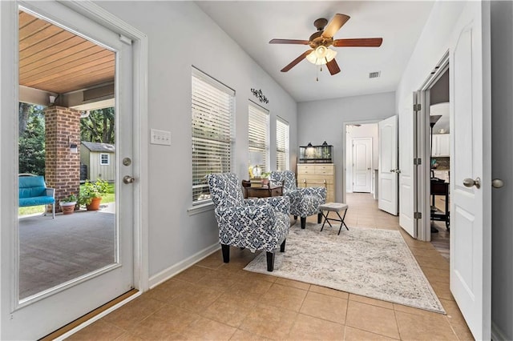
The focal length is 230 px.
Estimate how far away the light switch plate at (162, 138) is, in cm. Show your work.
Opposite edges: (150, 137), (171, 137)
Actual span ≈ 19.1 cm
Span in pixels = 171 - 150 = 21 px
Depth = focal length * actual span / span in pixels = 230 * 19.1 / 21 = 209.2 cm
